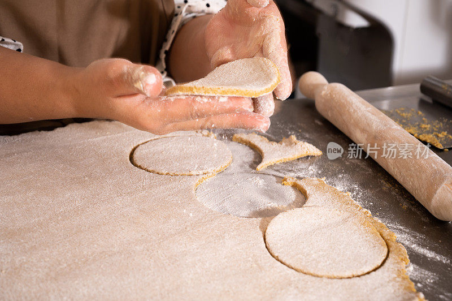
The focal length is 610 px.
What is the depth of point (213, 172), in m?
0.597
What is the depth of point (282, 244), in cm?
48.9
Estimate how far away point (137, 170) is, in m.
0.593
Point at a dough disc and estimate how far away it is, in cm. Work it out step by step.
Location: (326, 243)
Endpoints: (265, 232), (387, 252)
Span in pixels = sqrt((387 - 265)**2 + (252 - 232)**2) = 124 px
Actual span ~ 10.0 cm
Depth = focal length * actual span / span in pixels = 610 * 10.0 / 124 = 49.2 cm
